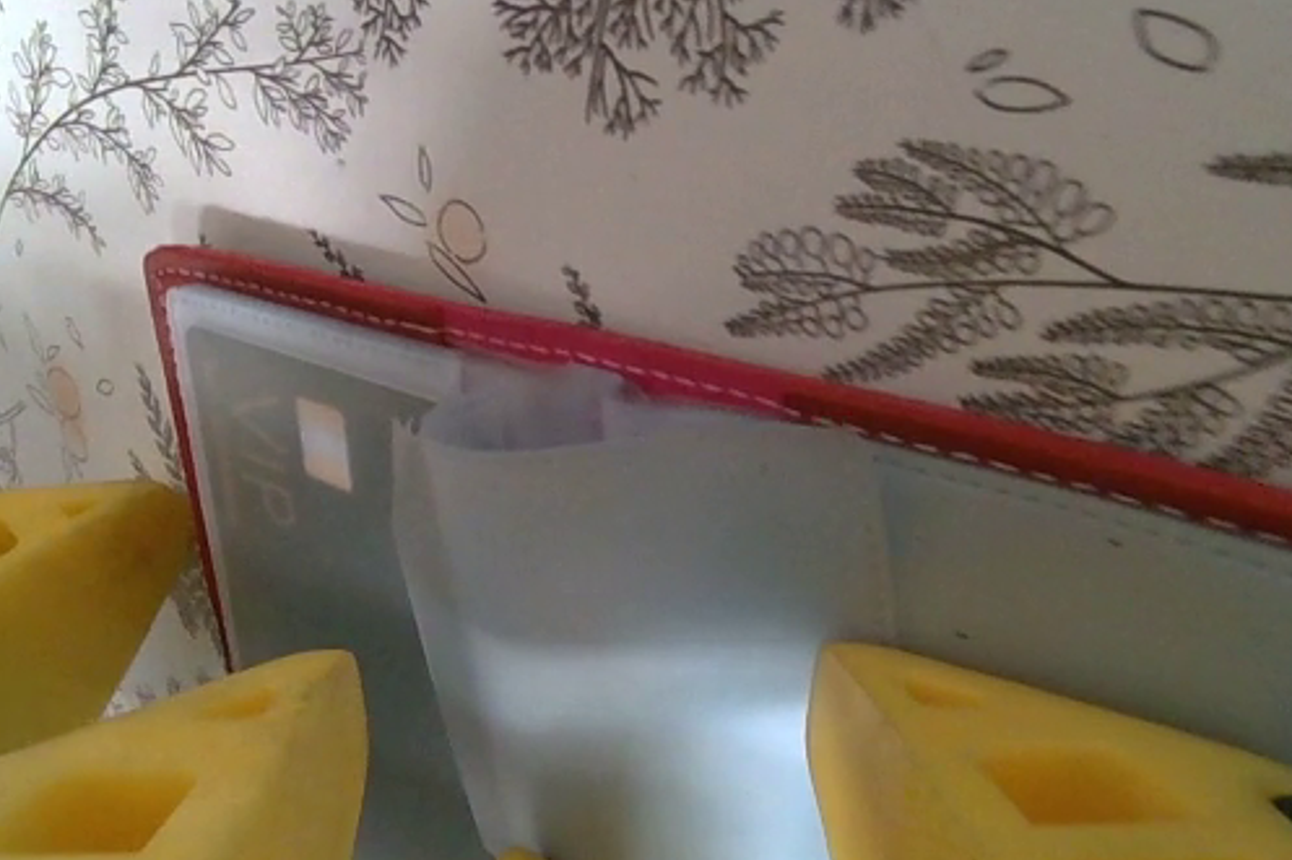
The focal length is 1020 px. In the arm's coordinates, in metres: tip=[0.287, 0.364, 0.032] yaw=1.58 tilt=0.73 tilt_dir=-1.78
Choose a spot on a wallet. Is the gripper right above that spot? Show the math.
Wallet: pixel (586, 546)
Where the gripper would land: (658, 641)
Error right in the picture ≈ -0.007 m
Error up in the picture ≈ 0.009 m
Picture right, in the arm's axes = (cos(yaw), sin(yaw)) = (cos(1.58), sin(1.58)) = (-0.009, 1.000)
Picture up, in the arm's axes = (-sin(yaw), cos(yaw)) = (-1.000, -0.009)
Move = error right × picture right + error up × picture up = -0.007 × (-0.009, 1.000) + 0.009 × (-1.000, -0.009) = (-0.009, -0.007) m
Goal = tip + move = (0.287, 0.364) + (-0.009, -0.007) = (0.278, 0.357) m
Length of the move = √((-0.009)² + (-0.007)²) = 0.011 m
Lined up (within 0.02 m)? 0.011 < 0.02, so yes
